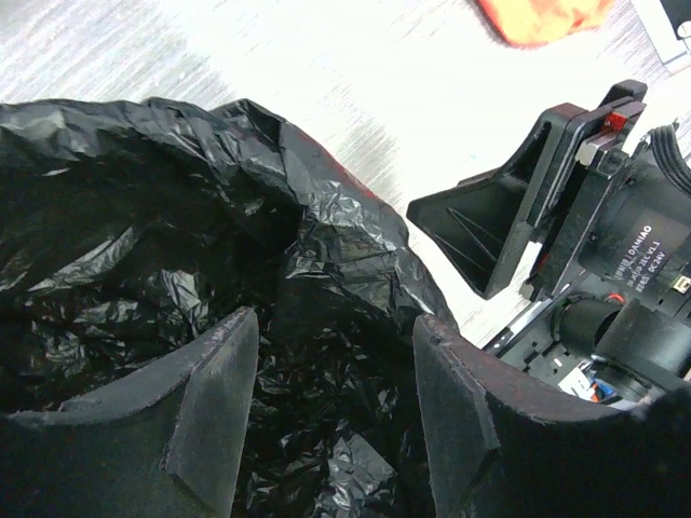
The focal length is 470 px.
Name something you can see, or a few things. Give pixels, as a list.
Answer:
- glossy bag [100,247]

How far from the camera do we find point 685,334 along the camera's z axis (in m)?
0.348

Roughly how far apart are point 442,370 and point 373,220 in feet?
0.206

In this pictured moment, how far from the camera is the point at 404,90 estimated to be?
0.426 metres

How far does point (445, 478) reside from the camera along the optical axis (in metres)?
0.102

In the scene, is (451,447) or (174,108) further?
(174,108)

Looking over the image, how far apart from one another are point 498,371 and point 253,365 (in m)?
0.075

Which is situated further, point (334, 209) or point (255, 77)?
point (255, 77)

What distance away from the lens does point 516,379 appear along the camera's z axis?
0.291ft

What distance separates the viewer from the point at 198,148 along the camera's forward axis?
0.463ft

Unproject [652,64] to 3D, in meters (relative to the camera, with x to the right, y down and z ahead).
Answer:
(0.316, -0.201, 0.479)

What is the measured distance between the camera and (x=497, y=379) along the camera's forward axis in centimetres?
8.7

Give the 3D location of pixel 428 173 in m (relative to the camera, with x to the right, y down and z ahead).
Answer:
(0.078, -0.081, 0.441)

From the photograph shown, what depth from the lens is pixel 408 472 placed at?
0.208 meters

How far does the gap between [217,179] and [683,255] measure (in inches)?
7.21

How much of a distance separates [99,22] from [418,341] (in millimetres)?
383

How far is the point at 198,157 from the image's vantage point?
142mm

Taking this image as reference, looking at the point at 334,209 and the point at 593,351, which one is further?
the point at 593,351
